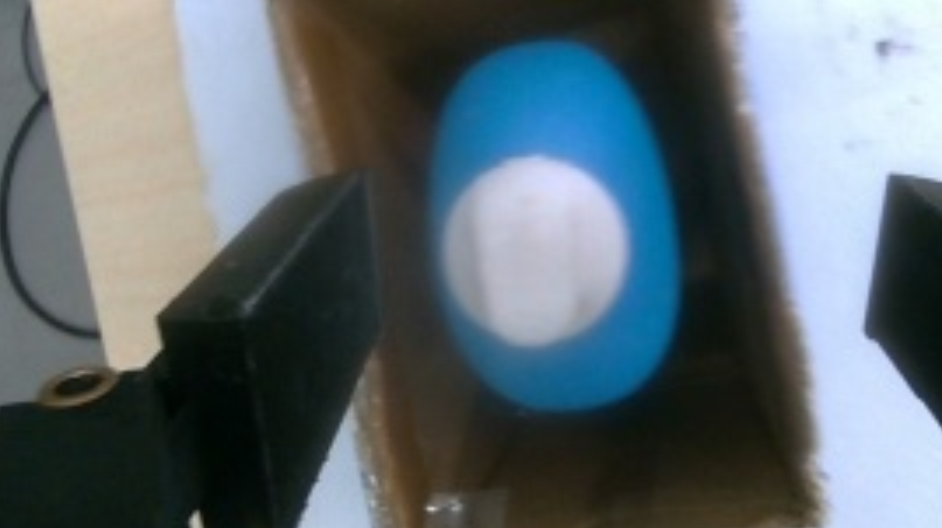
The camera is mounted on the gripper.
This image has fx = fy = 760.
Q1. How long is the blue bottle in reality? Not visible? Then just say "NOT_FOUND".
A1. 80 mm

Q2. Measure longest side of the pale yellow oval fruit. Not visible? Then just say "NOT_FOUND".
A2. NOT_FOUND

